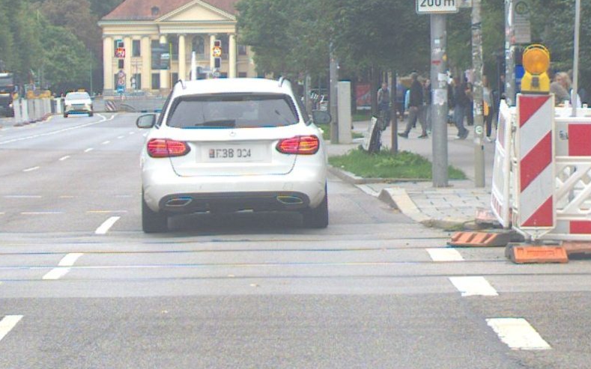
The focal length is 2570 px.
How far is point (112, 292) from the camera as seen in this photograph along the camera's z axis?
17.8 m

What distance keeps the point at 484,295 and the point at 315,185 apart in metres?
6.26

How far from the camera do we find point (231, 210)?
23.6 m

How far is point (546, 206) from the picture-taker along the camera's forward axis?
768 inches

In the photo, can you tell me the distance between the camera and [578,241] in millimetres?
19950

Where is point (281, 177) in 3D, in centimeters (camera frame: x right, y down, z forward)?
(-13, -6, 2325)

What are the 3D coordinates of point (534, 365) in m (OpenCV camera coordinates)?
(1.23, 0.93, 13.29)

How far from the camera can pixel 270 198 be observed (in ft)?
75.9

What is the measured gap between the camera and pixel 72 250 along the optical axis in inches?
889

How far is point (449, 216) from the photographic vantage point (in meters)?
26.8

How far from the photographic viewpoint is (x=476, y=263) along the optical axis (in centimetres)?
1997

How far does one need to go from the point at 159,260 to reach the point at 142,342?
21.5 ft

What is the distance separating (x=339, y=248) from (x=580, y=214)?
133 inches

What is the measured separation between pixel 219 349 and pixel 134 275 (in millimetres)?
5203

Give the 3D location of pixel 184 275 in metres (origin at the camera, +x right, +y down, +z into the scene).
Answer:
(-0.83, 0.68, 19.23)

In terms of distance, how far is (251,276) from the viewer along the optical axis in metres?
19.0
